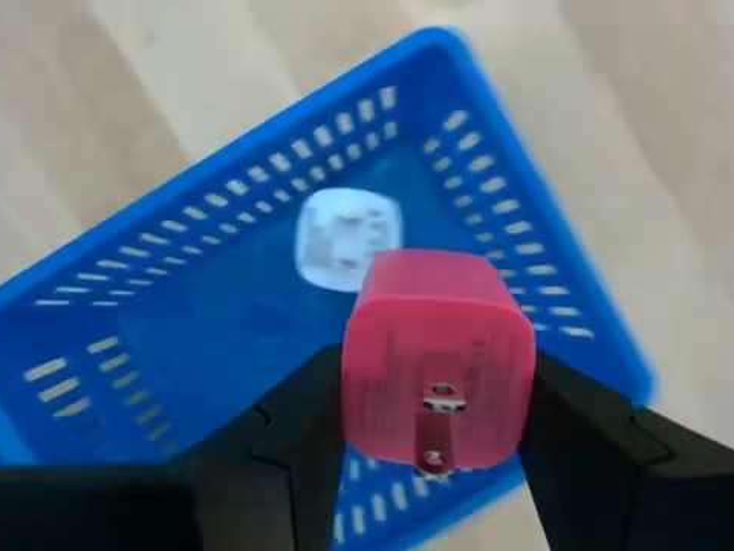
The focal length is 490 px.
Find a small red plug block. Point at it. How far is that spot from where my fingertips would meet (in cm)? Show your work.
Where the fingertips would meet: pixel (423, 360), depth ≈ 10.9 cm
Small red plug block: pixel (438, 375), depth ≈ 8.6 cm
Ahead = object depth - fingertip depth = 8.6 - 10.9 = -2.3 cm
Right of the fingertips ≈ 0.0 cm
Down from the fingertips ≈ -0.1 cm
Total distance = √(ahead² + right² + down²) = √((-2.3)² + 0.0² + (-0.1)²) = 2.3 cm
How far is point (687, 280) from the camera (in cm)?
18.1
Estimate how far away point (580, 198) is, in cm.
17.9
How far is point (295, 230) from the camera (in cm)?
17.7
